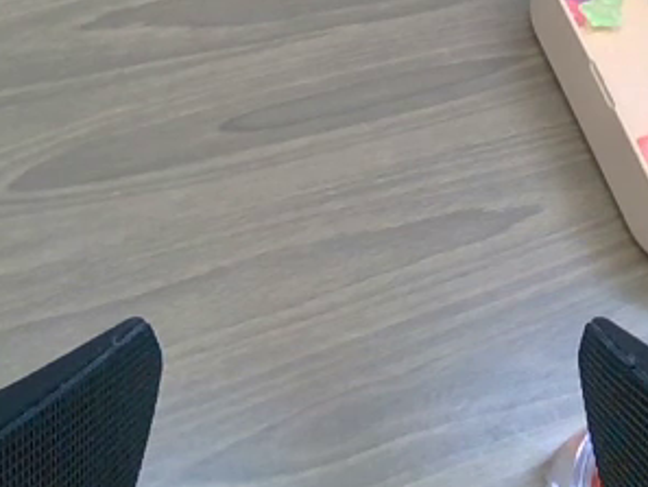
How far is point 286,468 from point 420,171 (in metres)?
0.147

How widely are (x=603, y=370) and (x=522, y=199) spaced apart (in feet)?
0.874

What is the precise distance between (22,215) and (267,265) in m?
0.108

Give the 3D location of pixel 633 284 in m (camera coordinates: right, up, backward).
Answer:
(0.140, -0.019, -0.376)

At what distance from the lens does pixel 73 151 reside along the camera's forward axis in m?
0.395

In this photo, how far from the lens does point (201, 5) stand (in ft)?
1.410

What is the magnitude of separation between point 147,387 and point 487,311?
9.52 inches

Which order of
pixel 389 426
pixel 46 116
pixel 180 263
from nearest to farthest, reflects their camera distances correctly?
pixel 389 426 → pixel 180 263 → pixel 46 116

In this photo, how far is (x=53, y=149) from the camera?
0.395 metres

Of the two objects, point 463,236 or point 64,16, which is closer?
point 463,236

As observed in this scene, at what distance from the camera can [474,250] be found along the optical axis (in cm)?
38.1

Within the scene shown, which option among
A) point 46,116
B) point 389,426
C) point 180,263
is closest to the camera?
point 389,426

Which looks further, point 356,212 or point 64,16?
point 64,16

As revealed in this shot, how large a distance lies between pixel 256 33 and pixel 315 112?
0.175 feet

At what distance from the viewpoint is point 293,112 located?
407 millimetres

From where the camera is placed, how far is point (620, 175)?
1.225ft

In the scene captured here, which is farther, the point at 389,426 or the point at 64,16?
the point at 64,16

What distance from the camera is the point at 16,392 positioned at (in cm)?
11.4

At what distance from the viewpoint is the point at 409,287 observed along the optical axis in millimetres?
373

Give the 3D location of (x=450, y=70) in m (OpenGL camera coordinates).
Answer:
(0.063, 0.085, -0.419)

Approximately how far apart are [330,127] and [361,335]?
0.336 feet

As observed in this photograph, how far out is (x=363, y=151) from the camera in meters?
0.399

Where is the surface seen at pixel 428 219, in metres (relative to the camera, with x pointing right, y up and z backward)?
(0.048, 0.011, -0.386)
